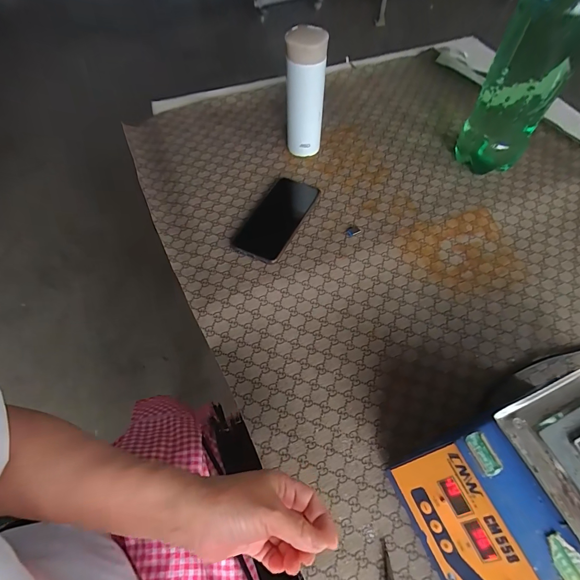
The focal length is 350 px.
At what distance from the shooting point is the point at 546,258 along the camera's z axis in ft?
1.685

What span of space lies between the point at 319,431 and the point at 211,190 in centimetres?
43.4

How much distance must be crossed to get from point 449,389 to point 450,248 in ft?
0.704

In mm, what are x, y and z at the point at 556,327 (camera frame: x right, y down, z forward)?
(351, 49, 458)

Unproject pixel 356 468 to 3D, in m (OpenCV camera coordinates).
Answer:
(0.074, 0.197, 0.386)

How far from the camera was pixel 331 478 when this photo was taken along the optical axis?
38.1 centimetres

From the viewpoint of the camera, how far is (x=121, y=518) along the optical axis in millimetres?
264

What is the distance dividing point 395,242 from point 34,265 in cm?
151.4

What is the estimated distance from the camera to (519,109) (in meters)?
0.487

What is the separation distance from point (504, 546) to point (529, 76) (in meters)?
0.548

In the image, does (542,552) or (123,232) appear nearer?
(542,552)

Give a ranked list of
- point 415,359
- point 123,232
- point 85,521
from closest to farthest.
point 85,521 < point 415,359 < point 123,232

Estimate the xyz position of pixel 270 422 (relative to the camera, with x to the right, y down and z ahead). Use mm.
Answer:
(-23, 156, 409)

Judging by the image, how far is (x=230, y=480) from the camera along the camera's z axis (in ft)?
0.905

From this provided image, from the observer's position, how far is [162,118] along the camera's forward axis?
0.763m

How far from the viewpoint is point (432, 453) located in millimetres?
329

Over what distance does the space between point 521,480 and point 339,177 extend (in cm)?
48.9

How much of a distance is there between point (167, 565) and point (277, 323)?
27.7cm

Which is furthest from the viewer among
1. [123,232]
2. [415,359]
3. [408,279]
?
[123,232]

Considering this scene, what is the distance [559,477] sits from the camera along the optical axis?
0.959 feet

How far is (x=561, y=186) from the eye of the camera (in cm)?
57.6

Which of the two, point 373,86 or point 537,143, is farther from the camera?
point 373,86
